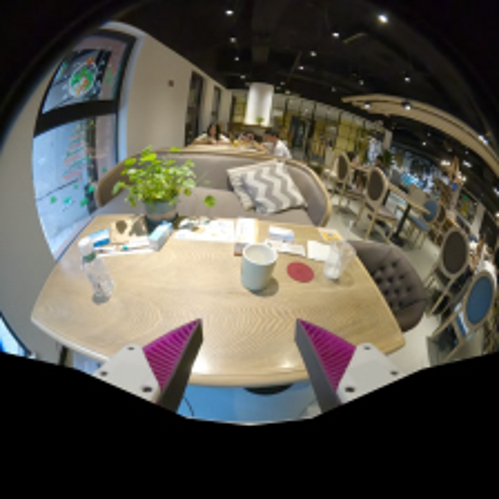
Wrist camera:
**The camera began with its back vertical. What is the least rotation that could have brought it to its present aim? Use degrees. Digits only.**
37

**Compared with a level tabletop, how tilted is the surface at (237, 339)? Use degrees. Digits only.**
0

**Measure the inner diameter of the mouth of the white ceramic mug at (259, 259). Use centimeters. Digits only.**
8

